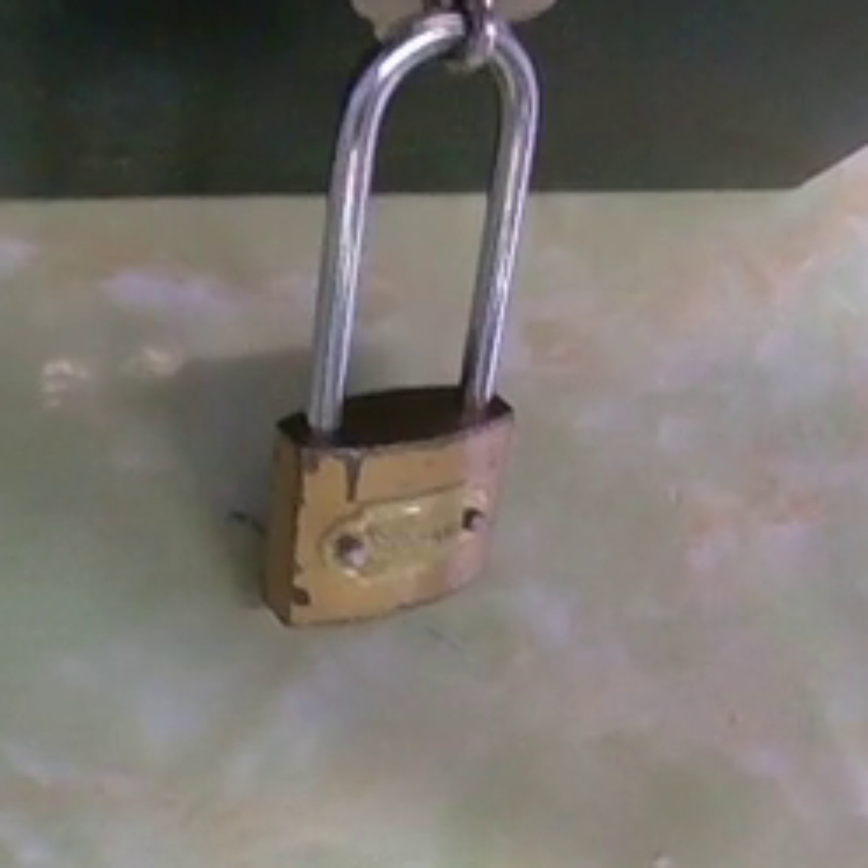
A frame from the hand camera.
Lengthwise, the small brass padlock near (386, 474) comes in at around 7 centimeters.
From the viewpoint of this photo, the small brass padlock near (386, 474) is 16 centimeters away.
